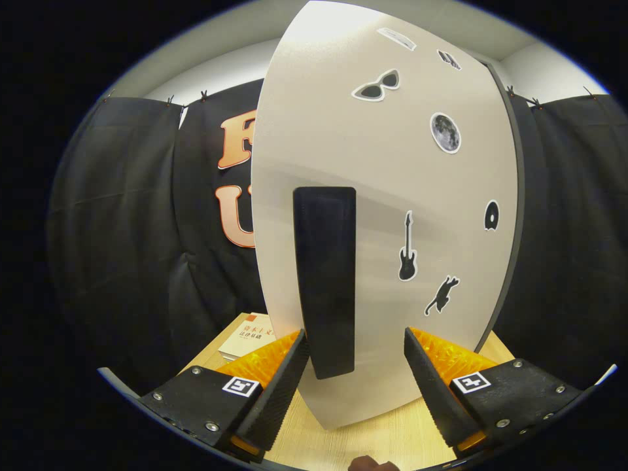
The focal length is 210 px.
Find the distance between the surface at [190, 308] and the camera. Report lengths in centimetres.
It's roughly 82.0cm from the lens.
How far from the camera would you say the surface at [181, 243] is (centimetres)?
It's about 84.2cm away.
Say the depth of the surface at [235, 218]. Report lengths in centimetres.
I'd estimate 77.9cm.
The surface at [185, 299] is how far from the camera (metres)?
Looks like 0.812m.
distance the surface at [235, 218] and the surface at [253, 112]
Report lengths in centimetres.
51.9cm
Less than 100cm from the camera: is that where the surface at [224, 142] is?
Yes.
